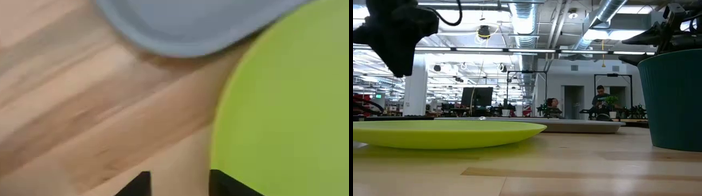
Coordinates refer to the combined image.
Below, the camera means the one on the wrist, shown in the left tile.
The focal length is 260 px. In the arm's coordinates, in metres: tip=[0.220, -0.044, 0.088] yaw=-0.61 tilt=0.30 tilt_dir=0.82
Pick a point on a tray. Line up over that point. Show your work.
Tray: pixel (193, 23)
Where the gripper would land: (162, 153)
Error right in the image ~ 0.026 m
Error up in the image ~ 0.108 m
Image right, in the arm's axes = (cos(yaw), sin(yaw)) = (cos(-0.61), sin(-0.61)) = (0.820, -0.573)
Image up, in the arm's axes = (-sin(yaw), cos(yaw)) = (0.573, 0.820)
Move = error right * image right + error up * image up = 0.026 * (0.820, -0.573) + 0.108 * (0.573, 0.820) = (0.083, 0.074) m
Target = tip + move = (0.220, -0.044) + (0.083, 0.074) = (0.303, 0.030) m
Distance to move = sqrt(0.083**2 + 0.074**2) = 0.111 m
Lined up before the move (within 0.02 m)? 0.111 >= 0.02, so no
